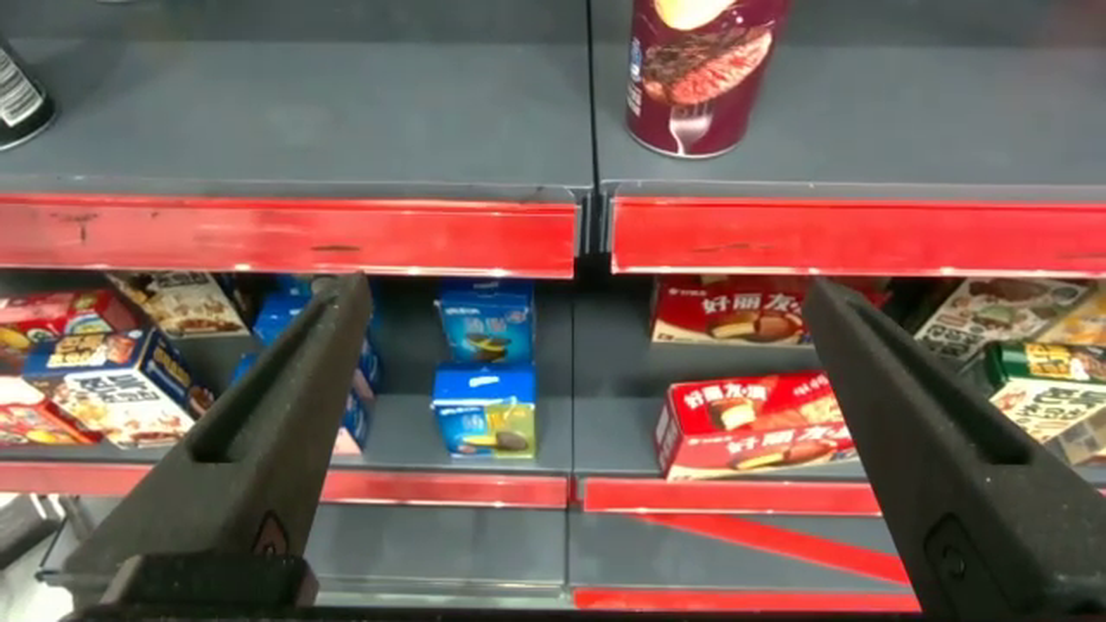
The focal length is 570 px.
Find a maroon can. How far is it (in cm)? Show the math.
Pixel: (702, 69)
Opposite edges: (630, 73), (761, 80)
Apparent size = sqrt((761 - 630)**2 + (80 - 73)**2) = 131 px
Actual size ~ 6.2 cm
Depth = focal length * actual size / apparent size = 570 * 6.2 / 131 = 27.0 cm
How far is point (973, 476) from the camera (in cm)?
7.7
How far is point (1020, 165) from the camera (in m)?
0.287
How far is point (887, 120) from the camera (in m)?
0.311
